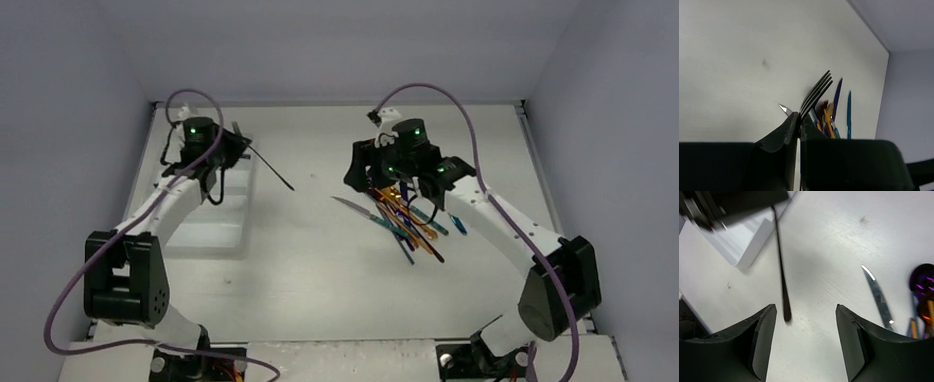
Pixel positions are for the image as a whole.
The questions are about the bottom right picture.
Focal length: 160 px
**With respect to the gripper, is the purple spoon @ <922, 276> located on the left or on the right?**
right

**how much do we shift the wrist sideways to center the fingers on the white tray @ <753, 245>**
left: 4.6 in

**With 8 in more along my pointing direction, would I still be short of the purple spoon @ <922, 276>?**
nope

